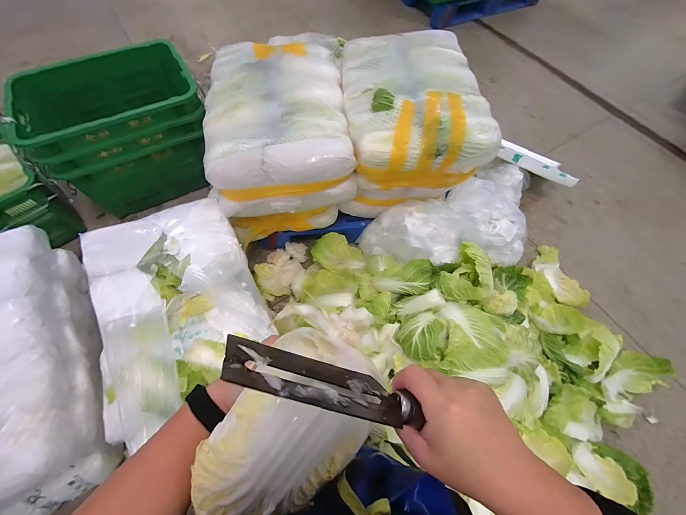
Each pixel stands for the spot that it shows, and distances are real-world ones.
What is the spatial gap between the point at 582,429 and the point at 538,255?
0.763 meters

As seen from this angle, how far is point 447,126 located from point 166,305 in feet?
3.539

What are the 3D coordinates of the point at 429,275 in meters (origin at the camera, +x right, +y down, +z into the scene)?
(0.317, 0.064, 1.065)

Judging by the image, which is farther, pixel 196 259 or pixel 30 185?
pixel 30 185

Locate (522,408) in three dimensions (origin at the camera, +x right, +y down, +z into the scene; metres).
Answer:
(0.573, 0.482, 0.932)

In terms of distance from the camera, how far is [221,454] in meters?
0.250

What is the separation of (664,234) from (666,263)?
15.3 cm

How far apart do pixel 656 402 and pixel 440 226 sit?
43.63 inches

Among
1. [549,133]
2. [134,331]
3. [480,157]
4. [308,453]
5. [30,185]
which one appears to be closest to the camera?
[308,453]

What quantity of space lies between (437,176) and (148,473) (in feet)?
3.389

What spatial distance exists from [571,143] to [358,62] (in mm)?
1564

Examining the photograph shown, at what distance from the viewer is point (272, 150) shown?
3.088ft

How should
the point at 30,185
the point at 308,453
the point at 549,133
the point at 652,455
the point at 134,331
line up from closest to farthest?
1. the point at 308,453
2. the point at 134,331
3. the point at 652,455
4. the point at 30,185
5. the point at 549,133

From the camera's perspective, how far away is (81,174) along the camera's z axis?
140.2 cm

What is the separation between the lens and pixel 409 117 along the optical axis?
98.8 cm

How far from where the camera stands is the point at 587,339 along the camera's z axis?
50.28 inches

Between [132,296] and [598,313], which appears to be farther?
[598,313]

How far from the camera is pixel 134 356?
90.3 cm

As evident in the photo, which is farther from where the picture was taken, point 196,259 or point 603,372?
point 603,372

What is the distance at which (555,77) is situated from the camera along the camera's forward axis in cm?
203.0

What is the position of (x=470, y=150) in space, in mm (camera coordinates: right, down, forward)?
(422, -353, 967)

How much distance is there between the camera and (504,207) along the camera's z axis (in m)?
1.242

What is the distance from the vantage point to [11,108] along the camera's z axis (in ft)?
3.654
